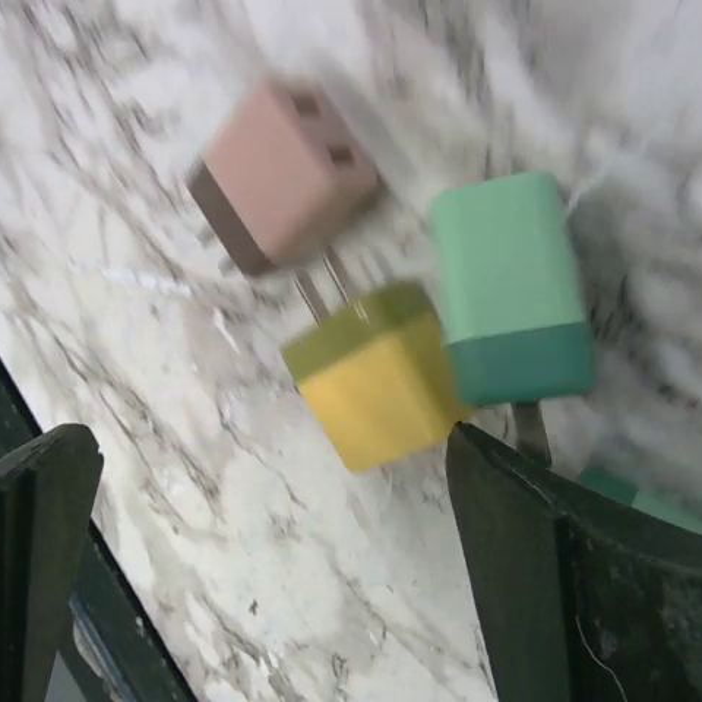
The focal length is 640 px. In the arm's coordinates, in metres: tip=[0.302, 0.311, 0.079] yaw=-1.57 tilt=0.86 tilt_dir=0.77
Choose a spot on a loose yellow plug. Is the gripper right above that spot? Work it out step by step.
Loose yellow plug: pixel (378, 378)
Where the gripper would land: (357, 391)
Error right in the image: about 0.007 m
Error up in the image: about 0.005 m
Image right, in the arm's axes = (cos(yaw), sin(yaw)) = (cos(-1.57), sin(-1.57)) = (0.001, -1.000)
Image up, in the arm's axes = (-sin(yaw), cos(yaw)) = (1.000, 0.001)
Move = error right * image right + error up * image up = 0.007 * (0.001, -1.000) + 0.005 * (1.000, 0.001) = (0.005, -0.007) m
New position = tip + move = (0.302, 0.311) + (0.005, -0.007) = (0.307, 0.304) m
Length of the move = sqrt(0.005^2 + (-0.007)^2) = 0.009 m
Lined up (within 0.02 m)? 0.009 < 0.02, so yes
